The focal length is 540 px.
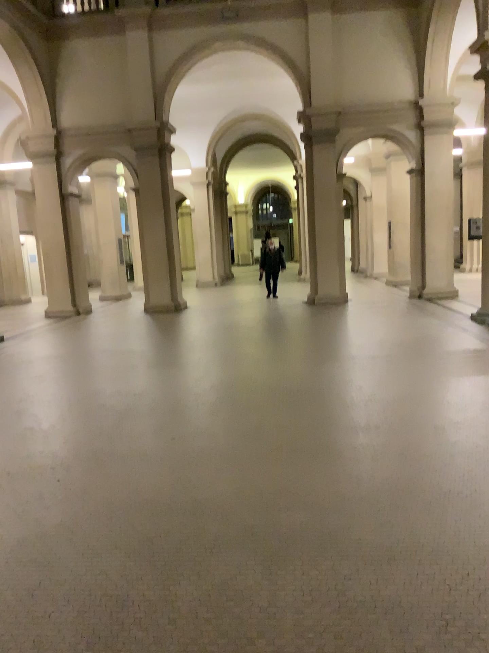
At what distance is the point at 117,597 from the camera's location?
253 centimetres

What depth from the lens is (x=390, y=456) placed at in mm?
3943

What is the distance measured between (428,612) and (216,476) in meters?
1.76

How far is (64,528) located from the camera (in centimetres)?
321

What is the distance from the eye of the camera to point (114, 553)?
291 centimetres

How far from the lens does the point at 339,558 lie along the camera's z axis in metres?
2.75

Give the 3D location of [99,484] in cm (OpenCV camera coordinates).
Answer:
(-100, 114, 376)

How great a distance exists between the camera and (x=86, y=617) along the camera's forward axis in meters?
2.39

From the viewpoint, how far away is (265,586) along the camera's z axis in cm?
255

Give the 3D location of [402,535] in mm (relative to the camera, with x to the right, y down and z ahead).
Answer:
(857, 1165, 2922)

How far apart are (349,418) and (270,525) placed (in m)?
1.89

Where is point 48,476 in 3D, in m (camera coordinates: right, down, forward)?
(-1.42, 1.15, 3.94)

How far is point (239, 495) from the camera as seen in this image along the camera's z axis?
3.48m

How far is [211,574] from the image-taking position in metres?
2.68

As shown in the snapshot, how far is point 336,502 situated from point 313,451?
840 mm
